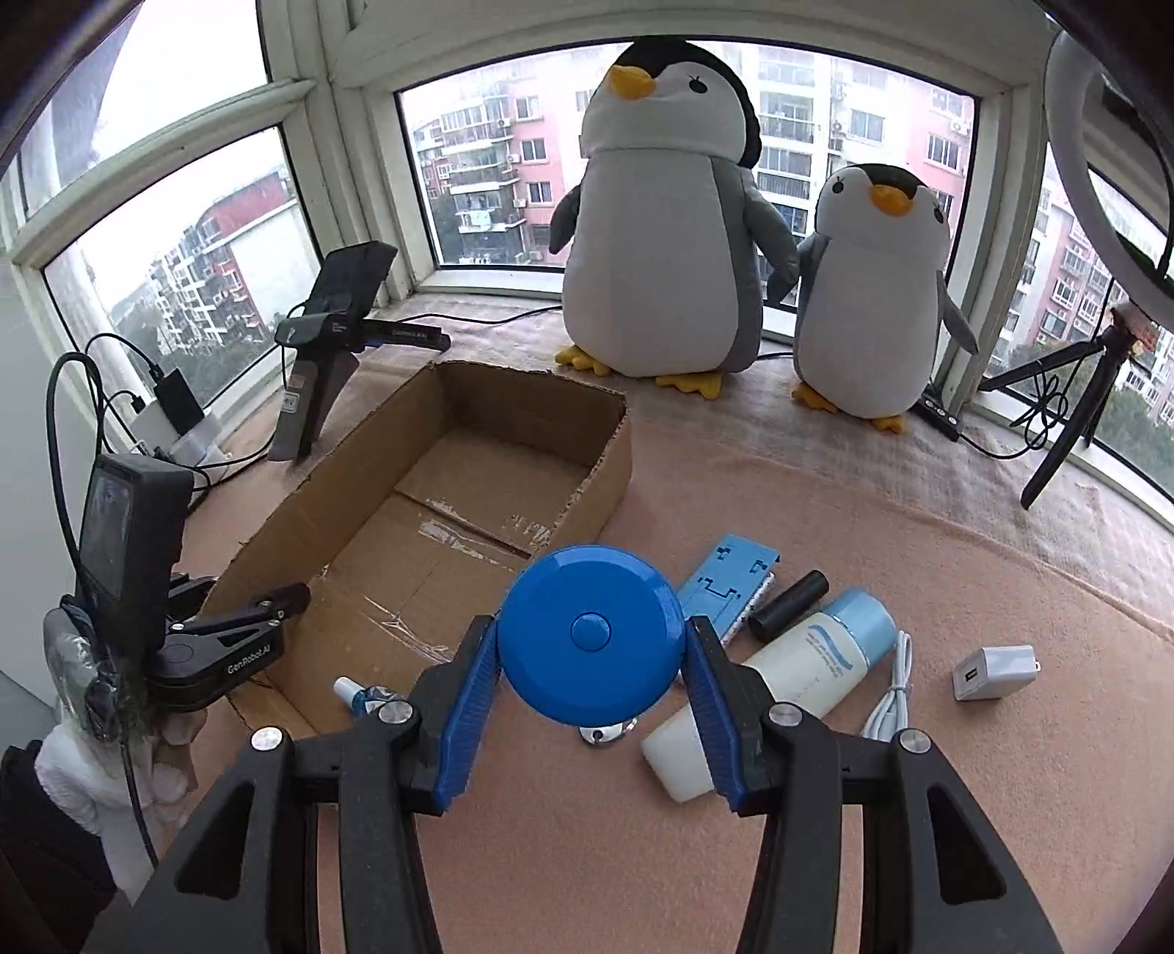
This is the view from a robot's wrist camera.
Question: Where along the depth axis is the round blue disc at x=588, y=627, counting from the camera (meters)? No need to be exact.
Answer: About 0.11 m.

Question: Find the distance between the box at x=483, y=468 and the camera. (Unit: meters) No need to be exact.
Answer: Roughly 0.32 m.

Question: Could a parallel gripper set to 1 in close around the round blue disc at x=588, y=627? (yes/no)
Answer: no

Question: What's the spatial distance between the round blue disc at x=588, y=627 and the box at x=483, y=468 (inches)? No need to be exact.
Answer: Estimated: 9 in.

